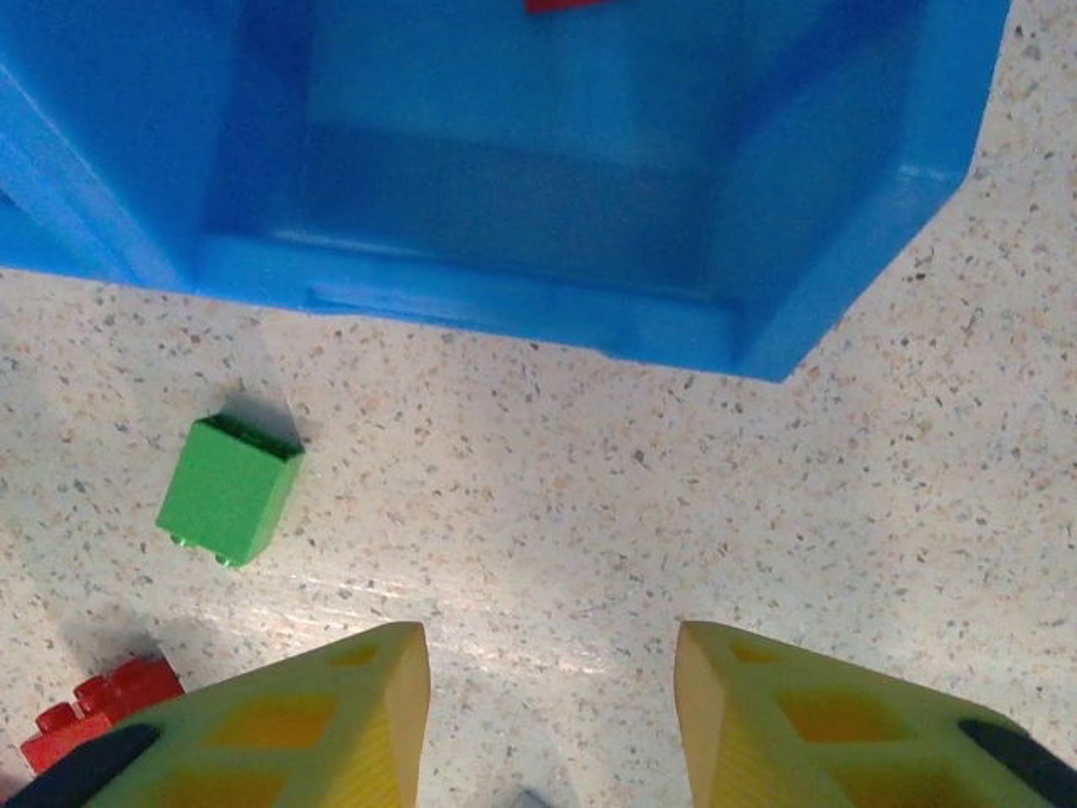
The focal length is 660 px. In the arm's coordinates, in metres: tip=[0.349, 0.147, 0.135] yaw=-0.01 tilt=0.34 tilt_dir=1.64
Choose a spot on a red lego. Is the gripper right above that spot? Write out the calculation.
Red lego: pixel (140, 682)
Going straight down, the gripper lands at: (559, 472)
Gap right in the picture ≈ -0.140 m
Gap up in the picture ≈ -0.069 m
Picture right, in the arm's axes = (cos(yaw), sin(yaw)) = (cos(-0.01), sin(-0.01)) = (1.000, -0.010)
Picture up, in the arm's axes = (-sin(yaw), cos(yaw)) = (0.010, 1.000)
Move = gap right * picture right + gap up * picture up = -0.140 * (1.000, -0.010) + (-0.069) * (0.010, 1.000) = (-0.141, -0.068) m
Goal = tip + move = (0.349, 0.147) + (-0.141, -0.068) = (0.208, 0.079) m
Length of the move = sqrt((-0.141)^2 + (-0.068)^2) = 0.157 m
Lined up (within 0.02 m)? 0.157 >= 0.02, so no
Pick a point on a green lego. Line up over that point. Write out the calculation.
Green lego: pixel (233, 475)
Going straight down, the gripper lands at: (559, 472)
Gap right in the picture ≈ -0.101 m
Gap up in the picture ≈ 0.003 m
Picture right, in the arm's axes = (cos(yaw), sin(yaw)) = (cos(-0.01), sin(-0.01)) = (1.000, -0.010)
Picture up, in the arm's axes = (-sin(yaw), cos(yaw)) = (0.010, 1.000)
Move = gap right * picture right + gap up * picture up = -0.101 * (1.000, -0.010) + 0.003 * (0.010, 1.000) = (-0.101, 0.004) m
Goal = tip + move = (0.349, 0.147) + (-0.101, 0.004) = (0.248, 0.151) m
Length of the move = sqrt((-0.101)^2 + 0.004^2) = 0.101 m
Already lined up (within 0.02 m)? 0.101 >= 0.02, so no
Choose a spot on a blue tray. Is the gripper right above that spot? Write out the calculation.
Blue tray: pixel (648, 180)
Going straight down, the gripper lands at: (559, 472)
Gap right in the picture ≈ 0.027 m
Gap up in the picture ≈ 0.091 m
Picture right, in the arm's axes = (cos(yaw), sin(yaw)) = (cos(-0.01), sin(-0.01)) = (1.000, -0.010)
Picture up, in the arm's axes = (-sin(yaw), cos(yaw)) = (0.010, 1.000)
Move = gap right * picture right + gap up * picture up = 0.027 * (1.000, -0.010) + 0.091 * (0.010, 1.000) = (0.028, 0.091) m
Goal = tip + move = (0.349, 0.147) + (0.028, 0.091) = (0.377, 0.238) m
Length of the move = sqrt(0.028^2 + 0.091^2) = 0.095 m
Lined up (within 0.02 m)? 0.095 >= 0.02, so no
